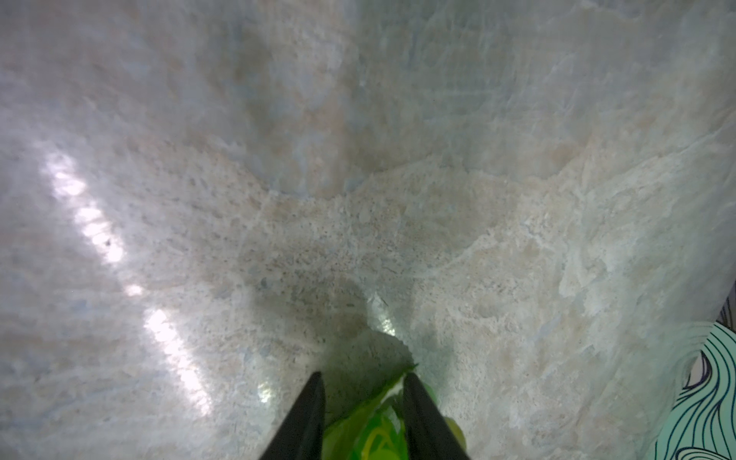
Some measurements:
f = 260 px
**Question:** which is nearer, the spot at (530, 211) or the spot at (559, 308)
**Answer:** The spot at (530, 211).

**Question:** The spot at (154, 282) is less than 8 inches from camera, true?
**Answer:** Yep.

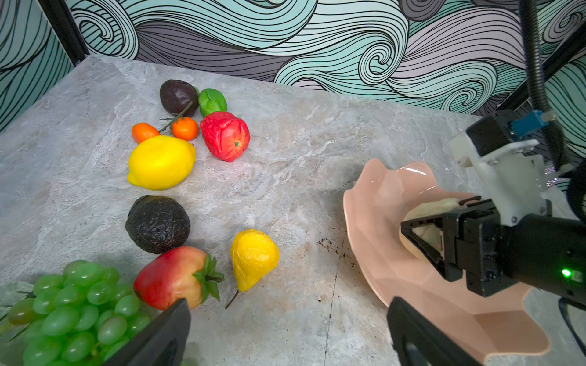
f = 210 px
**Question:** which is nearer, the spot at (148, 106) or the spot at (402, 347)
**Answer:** The spot at (402, 347).

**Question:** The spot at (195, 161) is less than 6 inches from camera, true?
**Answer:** Nope.

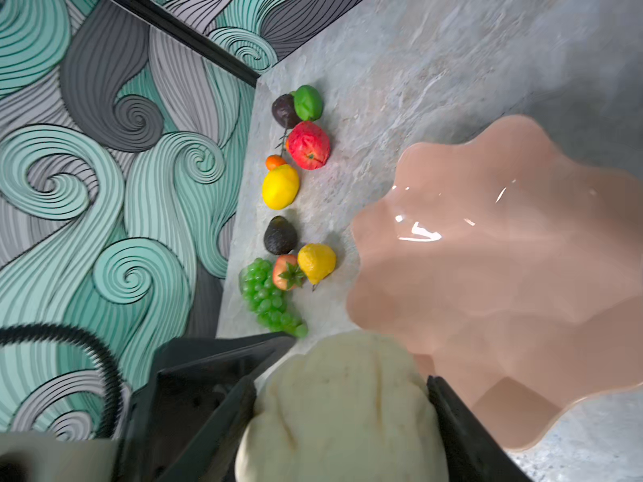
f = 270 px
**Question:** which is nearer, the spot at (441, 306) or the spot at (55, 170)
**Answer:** The spot at (441, 306).

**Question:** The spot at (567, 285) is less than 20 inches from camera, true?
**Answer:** Yep.

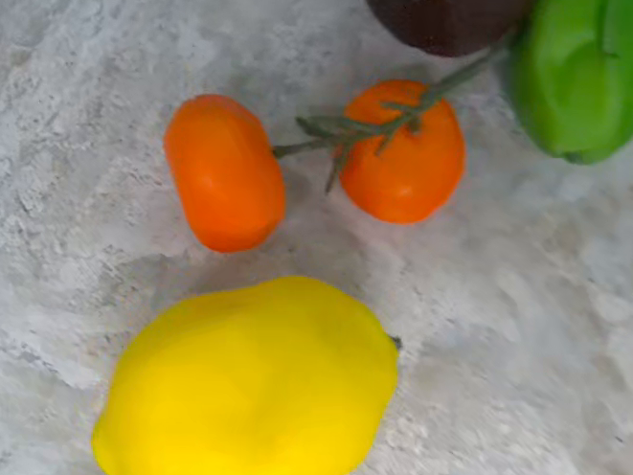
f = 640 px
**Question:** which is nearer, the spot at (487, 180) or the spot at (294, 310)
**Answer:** The spot at (294, 310).

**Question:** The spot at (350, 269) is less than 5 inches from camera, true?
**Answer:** Nope.

